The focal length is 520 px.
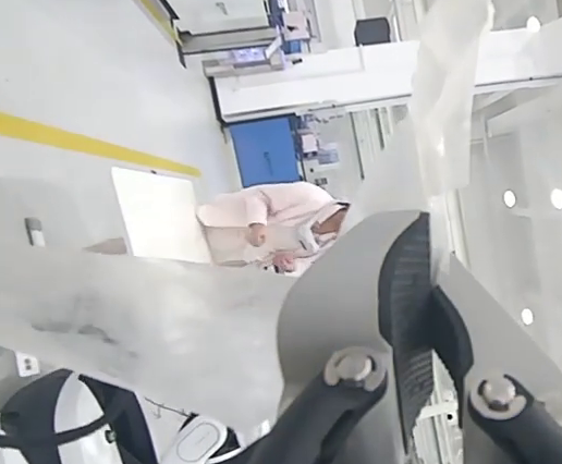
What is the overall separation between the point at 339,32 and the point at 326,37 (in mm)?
187

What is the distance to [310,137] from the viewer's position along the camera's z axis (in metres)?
7.347

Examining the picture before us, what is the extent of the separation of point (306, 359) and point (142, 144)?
4.173 meters

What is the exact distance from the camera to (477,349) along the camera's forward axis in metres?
0.094

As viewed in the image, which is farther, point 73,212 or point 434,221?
point 73,212

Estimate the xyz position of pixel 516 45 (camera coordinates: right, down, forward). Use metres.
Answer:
(2.469, -2.038, 5.236)

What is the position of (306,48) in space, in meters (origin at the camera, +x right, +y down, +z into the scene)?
(0.316, -2.277, 6.677)

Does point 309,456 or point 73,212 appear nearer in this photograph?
point 309,456

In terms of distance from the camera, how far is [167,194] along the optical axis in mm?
2016

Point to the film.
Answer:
(43, 301)

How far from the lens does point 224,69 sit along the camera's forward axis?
6.410 meters

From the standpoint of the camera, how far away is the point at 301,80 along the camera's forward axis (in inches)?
253.54

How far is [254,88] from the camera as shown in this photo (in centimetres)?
647.2

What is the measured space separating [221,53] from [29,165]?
3.773 meters

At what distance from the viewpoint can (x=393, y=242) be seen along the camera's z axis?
0.112 meters

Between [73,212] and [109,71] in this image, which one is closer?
[73,212]

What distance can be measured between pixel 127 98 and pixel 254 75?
8.977ft

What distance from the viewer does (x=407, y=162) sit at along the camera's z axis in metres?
0.124
